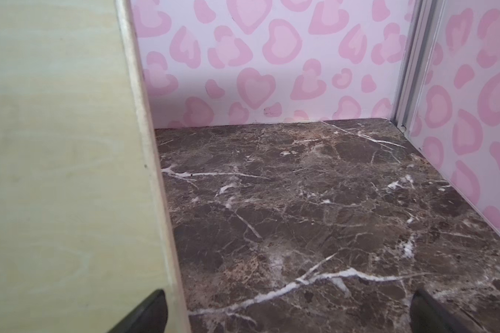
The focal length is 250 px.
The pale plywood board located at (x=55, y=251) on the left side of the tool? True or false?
True
